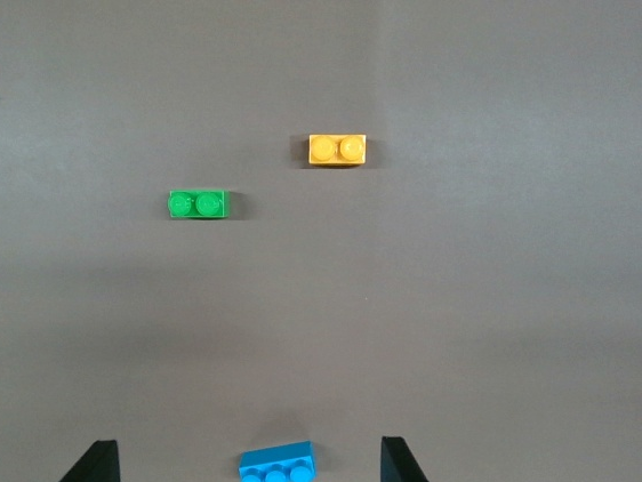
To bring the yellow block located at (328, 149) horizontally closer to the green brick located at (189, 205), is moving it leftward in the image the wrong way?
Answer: no
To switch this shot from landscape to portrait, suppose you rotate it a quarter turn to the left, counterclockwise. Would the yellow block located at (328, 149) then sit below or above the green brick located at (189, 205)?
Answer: above
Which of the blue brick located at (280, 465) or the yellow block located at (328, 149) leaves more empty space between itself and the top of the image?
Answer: the blue brick
